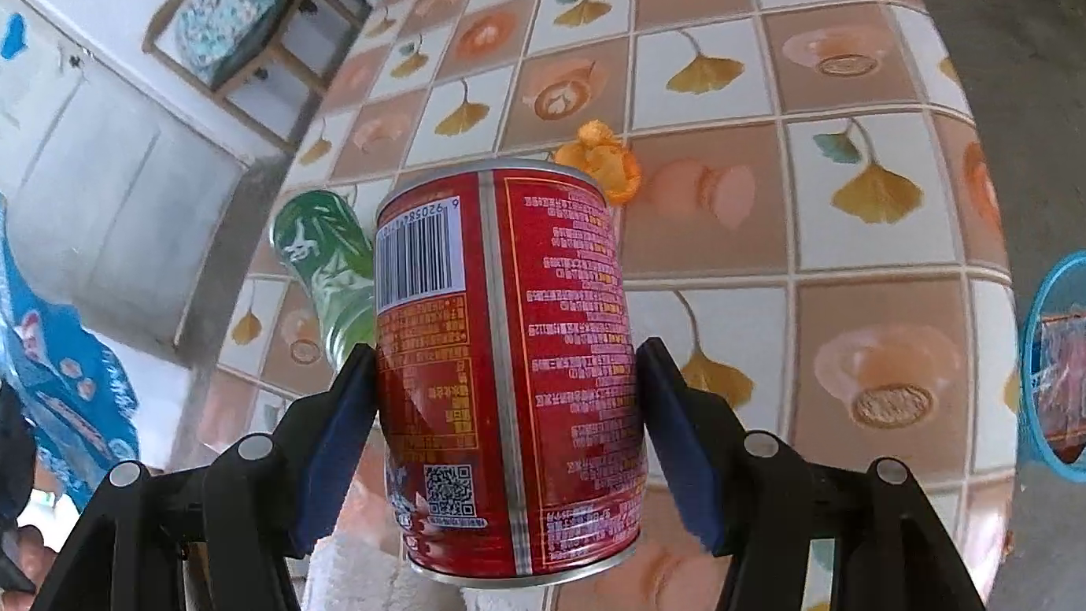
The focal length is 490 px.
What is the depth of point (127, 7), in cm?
115.5
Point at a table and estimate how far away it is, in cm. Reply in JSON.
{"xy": [896, 342], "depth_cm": 16.0}
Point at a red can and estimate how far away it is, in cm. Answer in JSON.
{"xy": [511, 382], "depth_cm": 8.8}
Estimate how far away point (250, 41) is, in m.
1.241
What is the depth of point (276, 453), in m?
0.072
